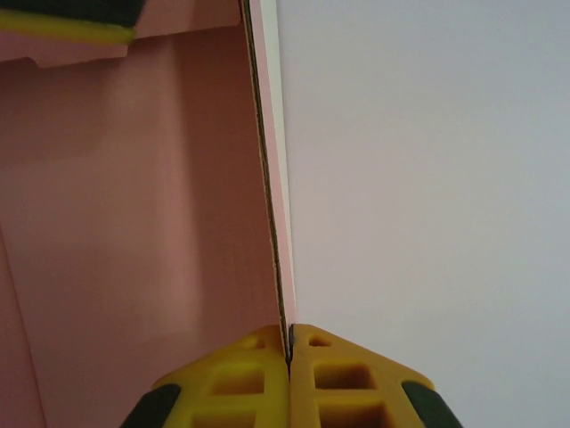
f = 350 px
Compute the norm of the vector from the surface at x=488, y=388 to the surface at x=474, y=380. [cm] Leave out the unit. 1.5
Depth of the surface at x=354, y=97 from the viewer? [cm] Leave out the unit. 40.9
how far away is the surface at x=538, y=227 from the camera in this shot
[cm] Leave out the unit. 34.9
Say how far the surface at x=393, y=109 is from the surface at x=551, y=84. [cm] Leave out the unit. 15.3
